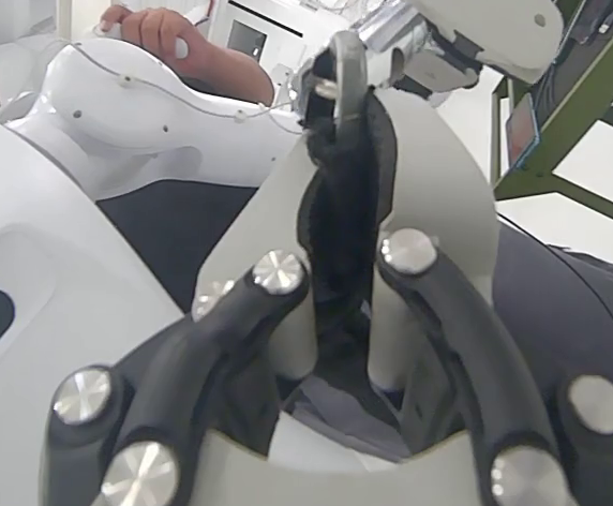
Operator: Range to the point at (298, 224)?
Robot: 0.103 m
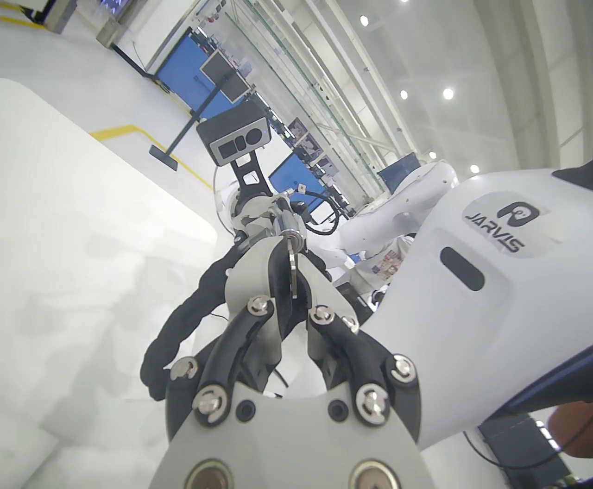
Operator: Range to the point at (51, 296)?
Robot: 0.259 m
